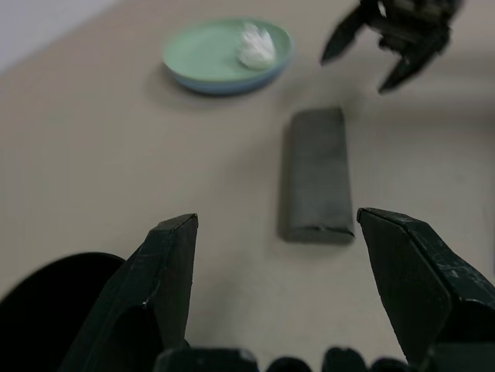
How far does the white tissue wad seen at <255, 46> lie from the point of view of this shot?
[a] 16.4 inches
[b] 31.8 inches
a
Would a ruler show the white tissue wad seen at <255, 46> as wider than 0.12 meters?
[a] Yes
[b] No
b
